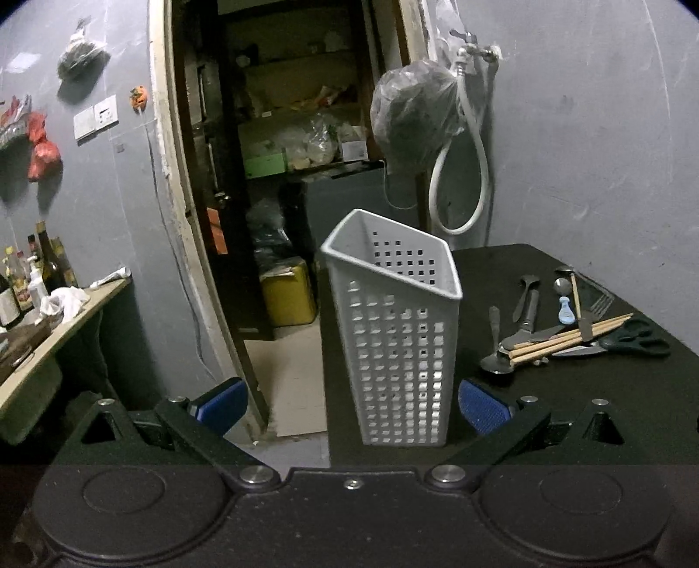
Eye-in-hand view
1. Where along the depth axis is the basket, counting from the camera?
[A] 446 mm
[B] 962 mm
[C] 96 mm
[D] 207 mm
[D] 207 mm
2. For my lab report, what is the width of the basket?
[A] 18 mm
[B] 78 mm
[C] 164 mm
[D] 37 mm
[B] 78 mm
